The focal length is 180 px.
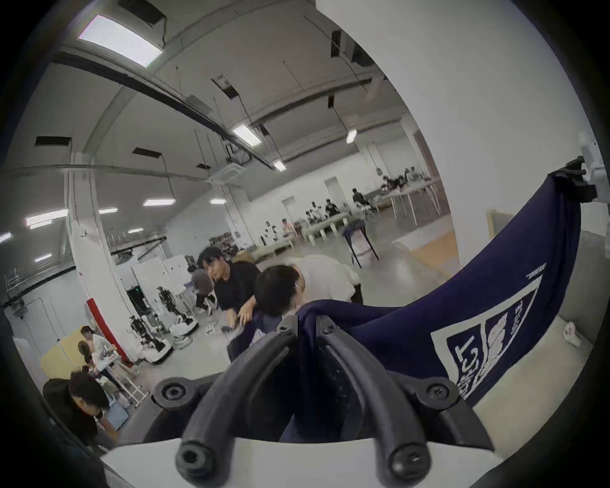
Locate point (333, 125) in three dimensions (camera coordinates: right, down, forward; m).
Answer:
(1.429, -6.143, 7.939)

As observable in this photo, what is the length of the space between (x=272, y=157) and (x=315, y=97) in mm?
5058

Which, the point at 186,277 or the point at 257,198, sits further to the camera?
the point at 257,198

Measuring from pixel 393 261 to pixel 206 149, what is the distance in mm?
7318

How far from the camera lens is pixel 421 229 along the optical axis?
3.065 meters

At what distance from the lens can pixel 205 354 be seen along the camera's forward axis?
207.0 centimetres

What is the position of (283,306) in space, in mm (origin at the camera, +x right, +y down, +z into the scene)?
(-99, 277, 772)

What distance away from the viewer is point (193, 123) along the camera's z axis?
3.991 m

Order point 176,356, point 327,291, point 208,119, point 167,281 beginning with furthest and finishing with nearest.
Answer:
point 167,281
point 208,119
point 176,356
point 327,291

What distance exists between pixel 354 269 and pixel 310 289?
7.488 feet

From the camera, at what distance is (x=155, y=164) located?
15.064 feet

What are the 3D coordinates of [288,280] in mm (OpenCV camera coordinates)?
(-75, 159, 795)

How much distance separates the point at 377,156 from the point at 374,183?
1.346 m

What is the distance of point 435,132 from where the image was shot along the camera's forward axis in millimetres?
786

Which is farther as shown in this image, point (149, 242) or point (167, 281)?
point (149, 242)

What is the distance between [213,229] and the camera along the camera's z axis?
8.521 metres

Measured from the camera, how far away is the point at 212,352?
2082 mm

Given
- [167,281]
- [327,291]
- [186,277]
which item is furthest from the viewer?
[186,277]

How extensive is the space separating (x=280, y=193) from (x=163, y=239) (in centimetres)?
729.5

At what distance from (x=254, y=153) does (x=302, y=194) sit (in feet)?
10.577

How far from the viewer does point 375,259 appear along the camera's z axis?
289.7 centimetres

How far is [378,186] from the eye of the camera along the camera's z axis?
769.3 cm

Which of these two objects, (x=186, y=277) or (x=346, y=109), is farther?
(x=346, y=109)
